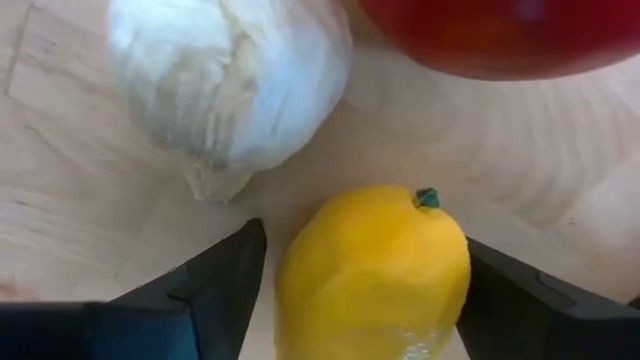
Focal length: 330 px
Depth estimate for the yellow lemon located at <375, 270>, please. -> ~7.0 centimeters
Depth estimate for the garlic bulb located at <225, 81>, please. -> ~5.0 centimeters
Depth estimate for the surface at <186, 102>, please. -> ~5.0 centimeters
Depth estimate for the surface at <488, 118>, please. -> ~9.8 centimeters
Depth estimate for the surface at <357, 341>, please. -> ~7.2 centimeters
Depth estimate for the surface at <294, 308>, please. -> ~7.9 centimeters
How far off is the surface at <488, 118> from the yellow lemon located at <375, 270>? -> ~6.1 centimeters
From this vantage point, how far off is the surface at <354, 83>? -> ~9.0 centimeters
